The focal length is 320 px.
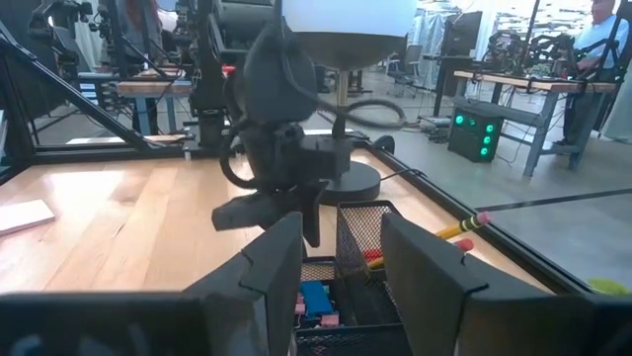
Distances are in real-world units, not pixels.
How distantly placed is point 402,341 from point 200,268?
23.4 centimetres

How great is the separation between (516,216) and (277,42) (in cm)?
229.3

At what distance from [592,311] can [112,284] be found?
1.310 feet

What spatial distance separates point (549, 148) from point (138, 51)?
3.250 meters

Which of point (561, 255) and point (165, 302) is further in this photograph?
point (561, 255)

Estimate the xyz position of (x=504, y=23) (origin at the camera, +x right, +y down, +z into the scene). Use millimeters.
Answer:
(1978, -1583, 3332)

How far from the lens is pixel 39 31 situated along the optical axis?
58.93 inches

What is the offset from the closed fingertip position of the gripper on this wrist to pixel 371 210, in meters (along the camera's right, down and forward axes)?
(0.044, 0.014, 0.194)

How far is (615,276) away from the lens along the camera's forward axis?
1567mm

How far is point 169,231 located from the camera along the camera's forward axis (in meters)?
0.433

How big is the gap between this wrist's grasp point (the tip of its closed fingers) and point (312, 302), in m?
0.214

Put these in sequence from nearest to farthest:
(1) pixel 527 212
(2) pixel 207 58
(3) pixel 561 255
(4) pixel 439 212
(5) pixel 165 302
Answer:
(5) pixel 165 302 < (4) pixel 439 212 < (2) pixel 207 58 < (3) pixel 561 255 < (1) pixel 527 212

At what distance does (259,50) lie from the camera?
0.262 metres

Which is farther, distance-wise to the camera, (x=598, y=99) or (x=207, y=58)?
(x=598, y=99)

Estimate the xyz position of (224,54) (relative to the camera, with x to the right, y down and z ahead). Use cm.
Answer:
(-8.4, -11.4, 30.4)

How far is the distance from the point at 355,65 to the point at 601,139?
4750mm

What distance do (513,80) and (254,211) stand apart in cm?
303.6

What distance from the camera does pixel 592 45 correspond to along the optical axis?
265.7cm

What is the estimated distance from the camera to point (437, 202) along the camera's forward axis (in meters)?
0.523

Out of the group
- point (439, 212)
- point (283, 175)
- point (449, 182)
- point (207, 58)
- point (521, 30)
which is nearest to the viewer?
point (283, 175)

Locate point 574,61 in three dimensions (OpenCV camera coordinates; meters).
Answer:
(2.101, -0.918, 2.586)

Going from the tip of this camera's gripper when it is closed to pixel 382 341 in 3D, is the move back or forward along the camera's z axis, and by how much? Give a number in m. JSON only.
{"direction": "forward", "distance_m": 0.126}

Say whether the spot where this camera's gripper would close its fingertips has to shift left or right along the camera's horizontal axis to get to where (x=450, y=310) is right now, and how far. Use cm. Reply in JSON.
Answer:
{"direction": "right", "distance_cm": 1.9}

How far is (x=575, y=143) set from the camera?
2.867 meters

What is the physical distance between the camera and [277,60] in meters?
0.266

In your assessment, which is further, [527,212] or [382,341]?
[527,212]

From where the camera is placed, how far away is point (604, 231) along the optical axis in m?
1.934
